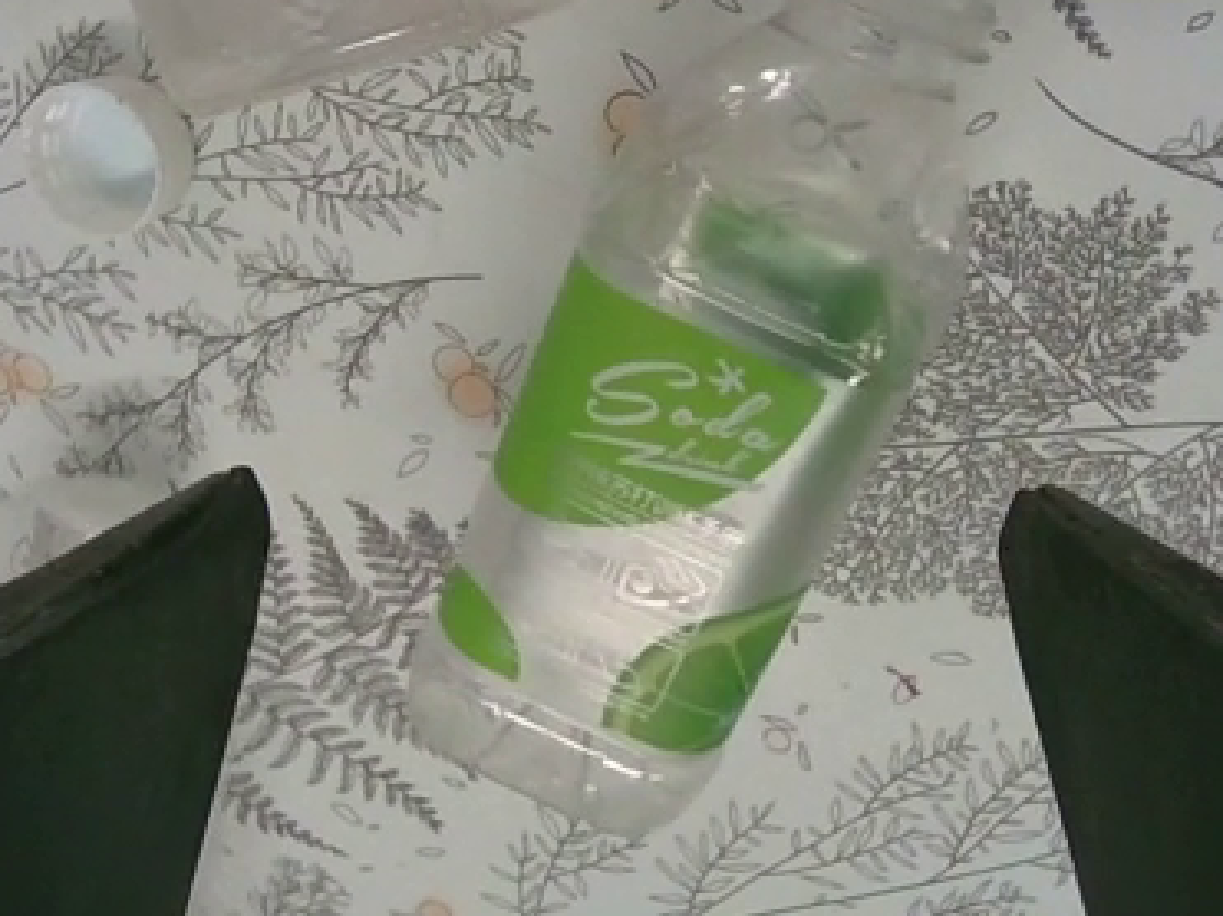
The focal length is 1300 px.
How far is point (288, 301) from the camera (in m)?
0.266
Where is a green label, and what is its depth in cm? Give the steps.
Location: (651, 413)
Endpoints: (533, 376), (749, 482)
Size in the image = √((749 − 533)² + (482 − 376)²) = 241 px
Real size ≈ 3.6 cm
Distance = focal length × real size ÷ size in the image = 1300 × 3.6 ÷ 241 = 19.4 cm
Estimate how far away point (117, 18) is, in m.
0.254
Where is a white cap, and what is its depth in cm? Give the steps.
Location: (107, 146)
Endpoints: (99, 81), (120, 231)
Size in the image = √((120 − 99)² + (231 − 81)²) = 151 px
Real size ≈ 3.0 cm
Distance = focal length × real size ÷ size in the image = 1300 × 3.0 ÷ 151 = 25.8 cm
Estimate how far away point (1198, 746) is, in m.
0.096
